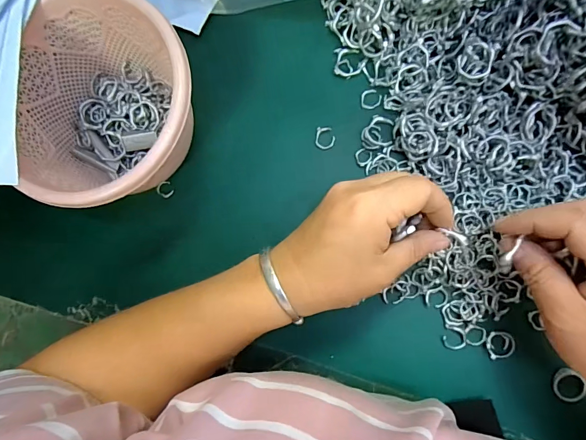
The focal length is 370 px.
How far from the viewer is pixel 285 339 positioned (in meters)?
0.30

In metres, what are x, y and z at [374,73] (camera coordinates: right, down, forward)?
(0.067, -0.121, 0.320)

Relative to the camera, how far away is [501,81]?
28.8 cm

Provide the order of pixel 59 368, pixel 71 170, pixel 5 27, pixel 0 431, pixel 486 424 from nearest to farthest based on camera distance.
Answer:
1. pixel 0 431
2. pixel 59 368
3. pixel 5 27
4. pixel 486 424
5. pixel 71 170

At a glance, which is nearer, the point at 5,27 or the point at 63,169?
the point at 5,27

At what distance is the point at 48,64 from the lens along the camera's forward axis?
11.40 inches

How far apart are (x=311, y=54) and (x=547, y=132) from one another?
19.2 cm

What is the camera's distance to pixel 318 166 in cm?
31.9

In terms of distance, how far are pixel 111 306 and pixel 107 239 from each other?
0.194 feet

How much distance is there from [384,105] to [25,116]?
0.28 meters

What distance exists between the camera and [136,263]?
1.069ft

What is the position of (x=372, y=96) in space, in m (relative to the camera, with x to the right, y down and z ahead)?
(0.066, -0.102, 0.320)

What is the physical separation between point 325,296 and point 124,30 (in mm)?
248

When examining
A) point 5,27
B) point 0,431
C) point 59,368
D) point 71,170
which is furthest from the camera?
point 71,170

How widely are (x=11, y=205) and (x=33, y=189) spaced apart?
0.328 feet

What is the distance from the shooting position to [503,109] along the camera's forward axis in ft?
0.96

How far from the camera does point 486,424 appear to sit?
10.60 inches

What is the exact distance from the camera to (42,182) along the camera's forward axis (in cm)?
25.8

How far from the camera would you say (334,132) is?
31.8cm

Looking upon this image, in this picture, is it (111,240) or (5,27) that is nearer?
(5,27)

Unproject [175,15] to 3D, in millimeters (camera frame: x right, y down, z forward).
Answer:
(-103, -178, 333)

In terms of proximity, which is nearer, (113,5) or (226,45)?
(113,5)

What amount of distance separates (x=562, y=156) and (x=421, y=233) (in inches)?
5.70
